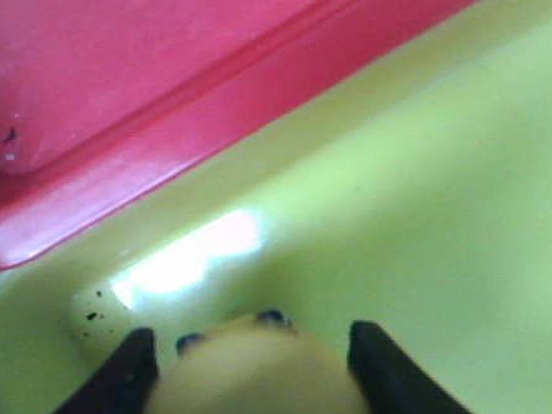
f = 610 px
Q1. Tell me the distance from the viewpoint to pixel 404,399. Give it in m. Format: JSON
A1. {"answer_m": 0.086}

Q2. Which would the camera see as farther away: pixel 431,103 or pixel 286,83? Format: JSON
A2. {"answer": "pixel 431,103"}

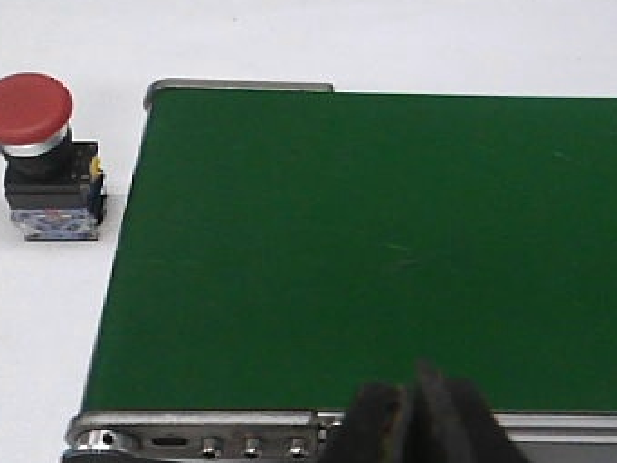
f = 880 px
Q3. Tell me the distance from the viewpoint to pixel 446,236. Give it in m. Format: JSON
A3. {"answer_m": 0.336}

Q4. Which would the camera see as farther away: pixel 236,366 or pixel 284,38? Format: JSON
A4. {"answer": "pixel 284,38"}

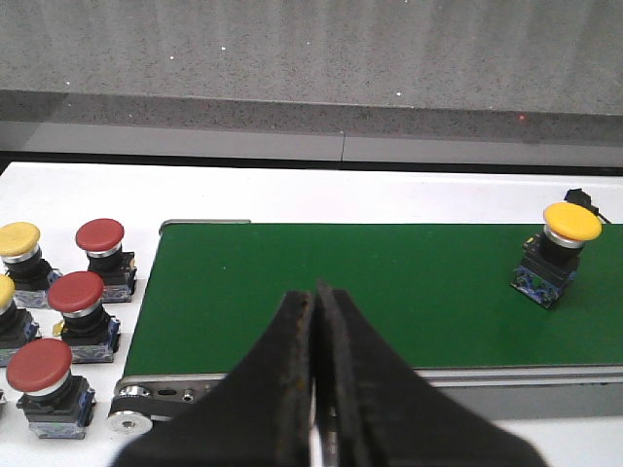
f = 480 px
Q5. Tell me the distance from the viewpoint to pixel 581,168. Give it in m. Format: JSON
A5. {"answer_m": 0.652}

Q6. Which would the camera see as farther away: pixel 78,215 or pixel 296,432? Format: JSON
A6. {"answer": "pixel 78,215"}

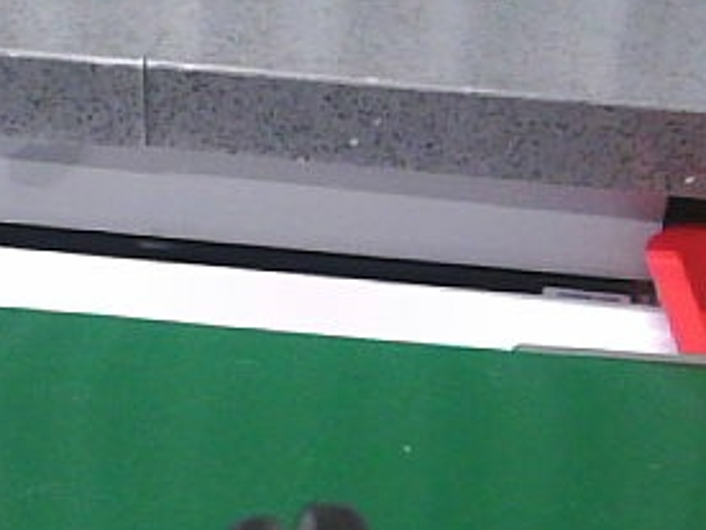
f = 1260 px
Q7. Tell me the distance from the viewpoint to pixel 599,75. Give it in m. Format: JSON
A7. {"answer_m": 0.539}

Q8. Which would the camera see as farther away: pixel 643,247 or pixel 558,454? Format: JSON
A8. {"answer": "pixel 643,247"}

